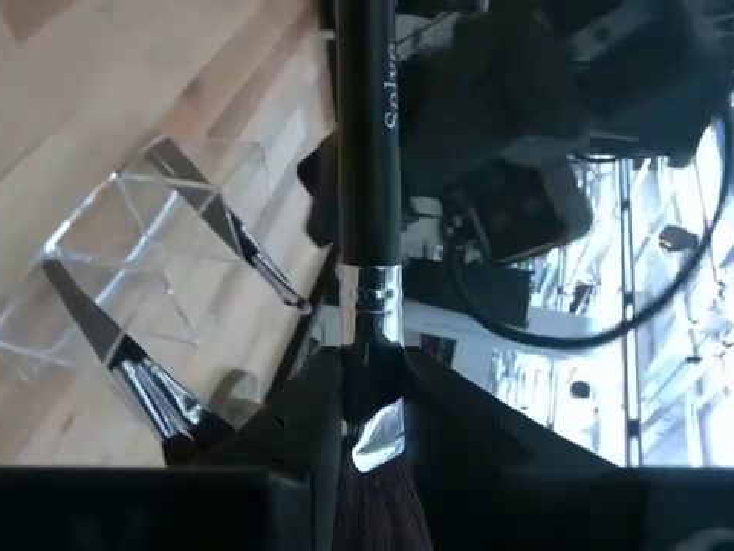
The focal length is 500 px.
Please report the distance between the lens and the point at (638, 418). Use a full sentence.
Judging by eye, the point at (638, 418) is 414.9 centimetres from the camera.
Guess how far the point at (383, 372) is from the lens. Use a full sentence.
The point at (383, 372) appears at a camera distance of 10.1 centimetres.
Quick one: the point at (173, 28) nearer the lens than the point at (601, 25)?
Nope.
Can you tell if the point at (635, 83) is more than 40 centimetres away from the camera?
Nope.
